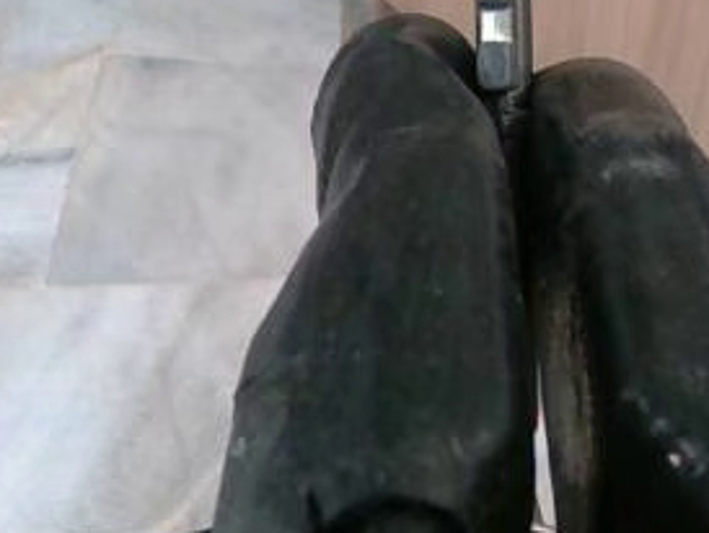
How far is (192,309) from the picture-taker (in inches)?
46.40

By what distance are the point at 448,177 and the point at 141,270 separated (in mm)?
1174

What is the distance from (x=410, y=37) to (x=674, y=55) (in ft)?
2.92

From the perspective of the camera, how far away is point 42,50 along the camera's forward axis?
1.45m

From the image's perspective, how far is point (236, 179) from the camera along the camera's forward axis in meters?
1.28

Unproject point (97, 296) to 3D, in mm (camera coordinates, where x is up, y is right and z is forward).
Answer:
(-30, -281, 1198)

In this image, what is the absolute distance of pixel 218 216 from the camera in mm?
1251

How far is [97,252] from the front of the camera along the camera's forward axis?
4.050 ft

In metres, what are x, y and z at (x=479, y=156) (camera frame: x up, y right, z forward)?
(0.007, 0.008, 0.070)

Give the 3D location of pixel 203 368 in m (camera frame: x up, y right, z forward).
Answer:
(-0.104, -0.156, 1.134)

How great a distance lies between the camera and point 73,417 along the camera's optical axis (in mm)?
1112

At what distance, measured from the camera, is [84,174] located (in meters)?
1.31

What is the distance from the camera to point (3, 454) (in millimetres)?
1096

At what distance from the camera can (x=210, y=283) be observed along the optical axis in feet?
3.93

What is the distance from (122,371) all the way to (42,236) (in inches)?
8.57

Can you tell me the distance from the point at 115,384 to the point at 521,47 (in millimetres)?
1084
